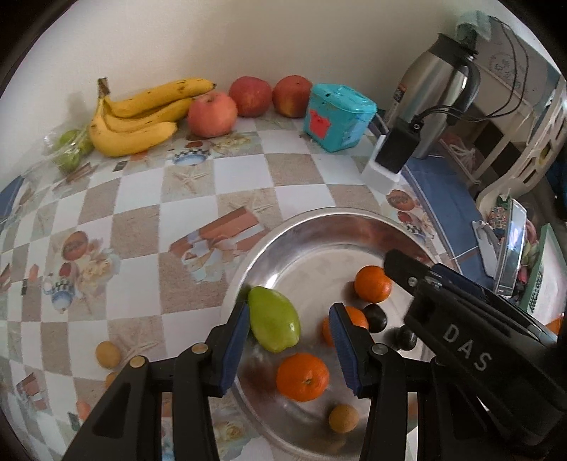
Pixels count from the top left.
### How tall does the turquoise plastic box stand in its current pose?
roughly 3.4 in

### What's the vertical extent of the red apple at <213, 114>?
roughly 2.2 in

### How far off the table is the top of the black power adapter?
roughly 3.7 in

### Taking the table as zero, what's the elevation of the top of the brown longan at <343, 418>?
roughly 0.9 in

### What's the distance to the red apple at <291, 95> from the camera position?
roughly 11.3 in

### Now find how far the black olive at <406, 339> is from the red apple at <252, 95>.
roughly 14.8 in

